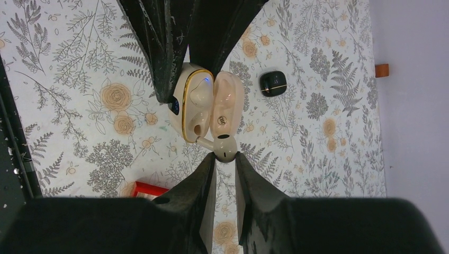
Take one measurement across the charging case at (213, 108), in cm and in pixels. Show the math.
True span ≈ 4.8 cm
Edges: (172, 98), (241, 115)
Span in the image = √((241 - 172)² + (115 - 98)²) = 71 px
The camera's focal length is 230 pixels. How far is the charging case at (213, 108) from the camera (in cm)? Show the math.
Depth = focal length × true span / span in the image = 230 × 4.8 / 71 = 15.5 cm
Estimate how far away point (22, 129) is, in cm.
28.4
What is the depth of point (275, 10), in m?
0.43
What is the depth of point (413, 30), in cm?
49.3
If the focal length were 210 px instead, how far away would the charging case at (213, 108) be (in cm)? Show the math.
Depth = focal length × true span / span in the image = 210 × 4.8 / 71 = 14.2 cm
